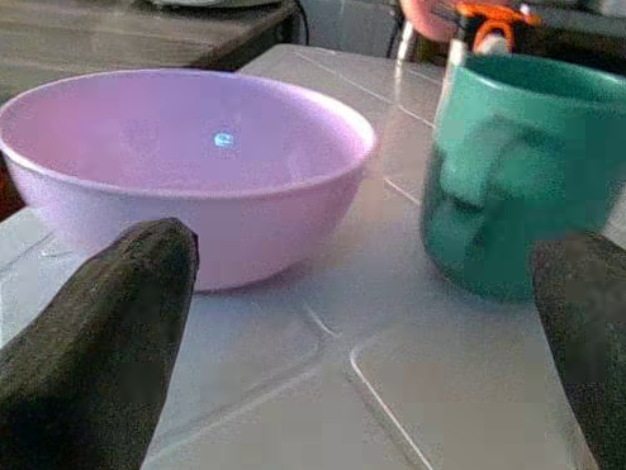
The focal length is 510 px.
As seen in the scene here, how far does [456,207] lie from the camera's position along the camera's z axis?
17.9 cm

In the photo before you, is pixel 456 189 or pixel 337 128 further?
pixel 337 128

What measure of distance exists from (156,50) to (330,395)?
18.23 inches

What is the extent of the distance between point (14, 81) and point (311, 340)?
35.2 cm

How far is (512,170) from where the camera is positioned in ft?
0.580

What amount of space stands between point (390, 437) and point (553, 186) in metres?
0.102

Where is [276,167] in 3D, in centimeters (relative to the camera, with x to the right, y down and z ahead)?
(-1.9, -3.5, 25.9)

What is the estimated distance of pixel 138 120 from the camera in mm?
245

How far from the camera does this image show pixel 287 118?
0.257 metres

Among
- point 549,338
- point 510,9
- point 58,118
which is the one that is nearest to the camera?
point 549,338

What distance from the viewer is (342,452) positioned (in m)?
0.154

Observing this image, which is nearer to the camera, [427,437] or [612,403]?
[612,403]

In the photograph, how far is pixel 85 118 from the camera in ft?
0.747

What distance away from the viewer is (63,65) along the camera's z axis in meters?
0.447

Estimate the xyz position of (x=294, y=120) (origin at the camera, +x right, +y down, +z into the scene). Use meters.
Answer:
(-0.009, -0.058, 0.254)

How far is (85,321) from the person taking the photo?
63 millimetres

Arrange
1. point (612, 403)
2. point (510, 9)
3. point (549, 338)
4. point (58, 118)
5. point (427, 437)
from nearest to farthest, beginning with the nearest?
point (612, 403), point (549, 338), point (427, 437), point (58, 118), point (510, 9)

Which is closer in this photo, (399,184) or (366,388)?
(366,388)

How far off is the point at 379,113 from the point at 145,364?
394mm

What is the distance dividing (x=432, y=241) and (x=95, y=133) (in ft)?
0.517

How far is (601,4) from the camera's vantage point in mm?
573

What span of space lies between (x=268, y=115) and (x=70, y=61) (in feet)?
0.979

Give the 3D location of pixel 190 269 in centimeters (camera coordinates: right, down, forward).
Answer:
(-2.3, 0.6, 9.5)
